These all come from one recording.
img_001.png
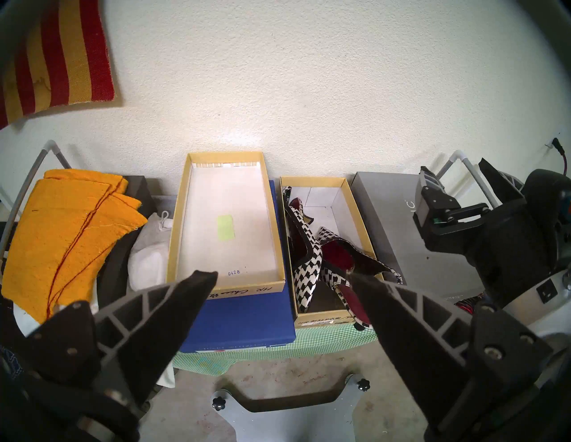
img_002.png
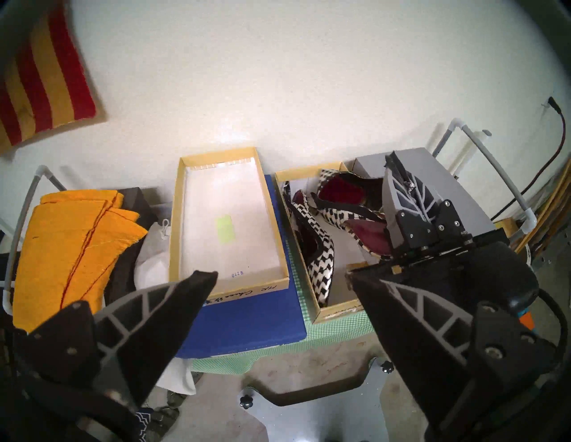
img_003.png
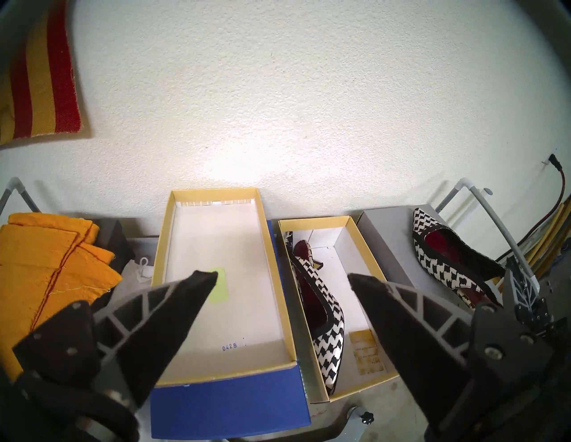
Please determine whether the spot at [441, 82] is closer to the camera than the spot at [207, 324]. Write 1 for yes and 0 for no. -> 0
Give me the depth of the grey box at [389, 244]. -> approximately 355 millimeters
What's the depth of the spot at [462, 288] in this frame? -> approximately 275 millimeters
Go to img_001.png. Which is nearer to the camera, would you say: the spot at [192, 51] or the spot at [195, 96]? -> the spot at [192, 51]
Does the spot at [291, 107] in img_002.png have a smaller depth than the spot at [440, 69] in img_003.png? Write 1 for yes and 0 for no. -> 0
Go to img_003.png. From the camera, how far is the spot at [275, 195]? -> approximately 424 millimeters
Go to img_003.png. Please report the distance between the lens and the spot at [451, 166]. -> approximately 438 millimeters
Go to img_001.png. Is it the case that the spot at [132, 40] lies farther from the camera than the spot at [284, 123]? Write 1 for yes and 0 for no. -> 0
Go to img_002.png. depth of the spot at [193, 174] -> approximately 424 millimeters
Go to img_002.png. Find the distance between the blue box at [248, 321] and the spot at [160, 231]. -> approximately 278 millimeters
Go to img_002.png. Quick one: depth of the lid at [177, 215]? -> approximately 335 millimeters
